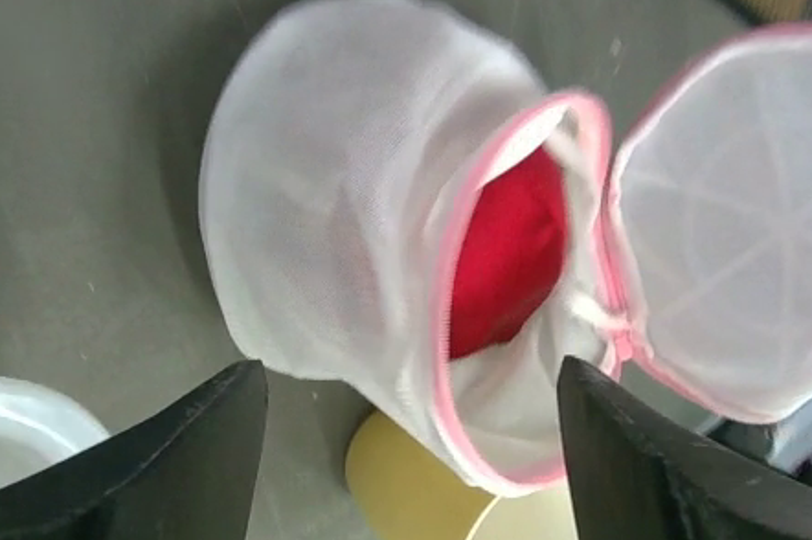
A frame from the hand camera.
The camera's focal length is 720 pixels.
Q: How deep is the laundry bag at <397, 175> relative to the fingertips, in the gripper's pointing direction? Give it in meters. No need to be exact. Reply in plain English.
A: About 0.09 m.
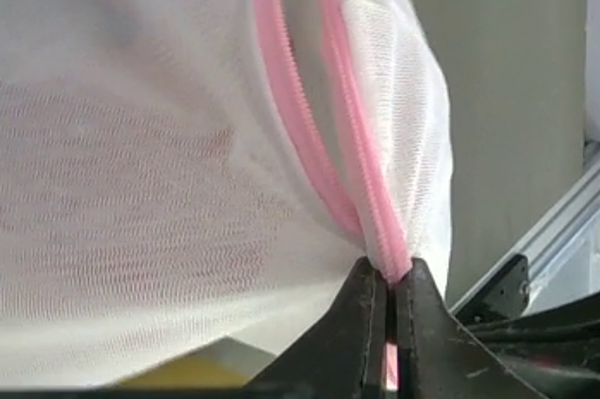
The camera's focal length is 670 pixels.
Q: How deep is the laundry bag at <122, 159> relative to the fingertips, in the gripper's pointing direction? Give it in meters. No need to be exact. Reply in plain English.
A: About 0.04 m.
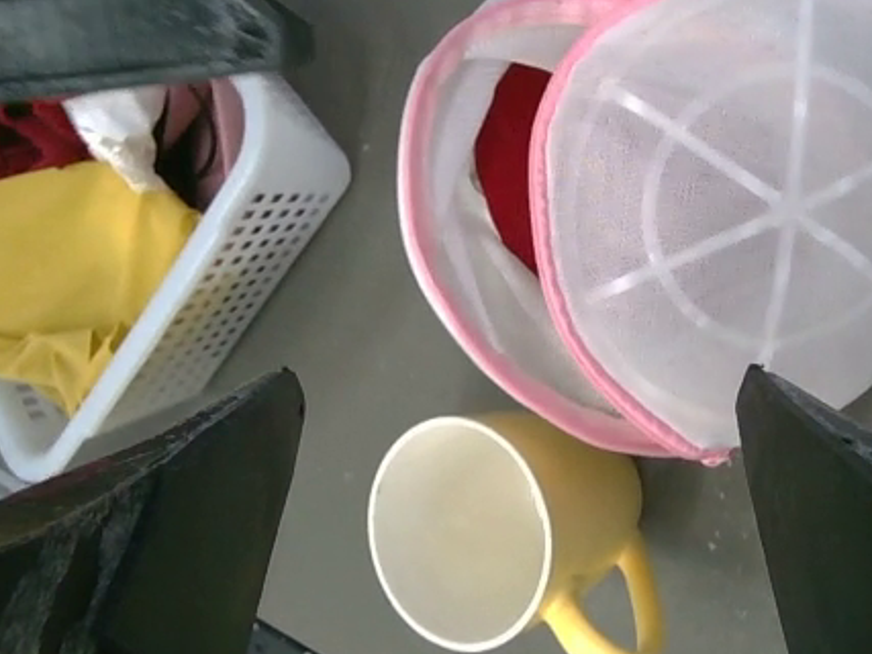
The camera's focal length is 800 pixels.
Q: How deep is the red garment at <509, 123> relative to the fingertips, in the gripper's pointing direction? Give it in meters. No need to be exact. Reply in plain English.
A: About 0.14 m.
